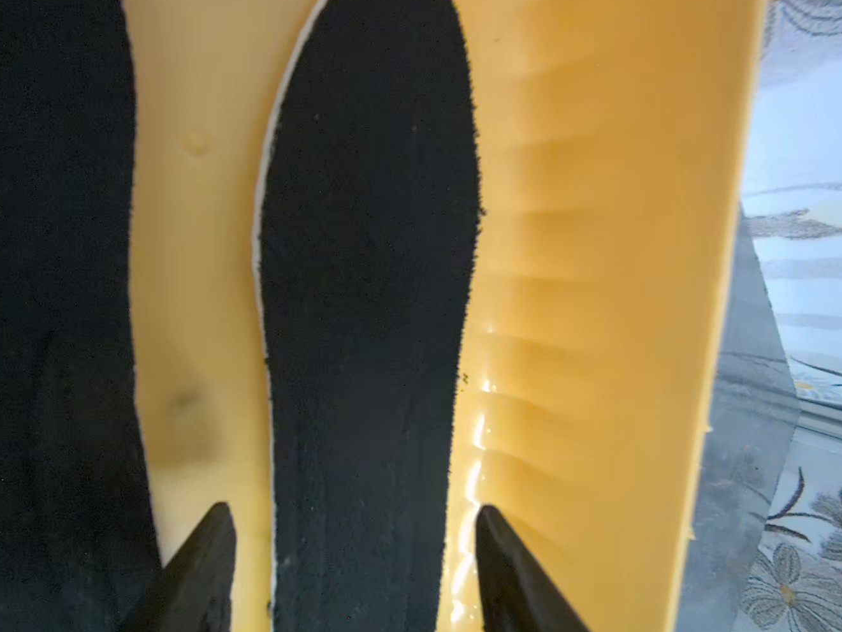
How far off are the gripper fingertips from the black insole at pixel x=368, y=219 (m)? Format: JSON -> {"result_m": 0.069}
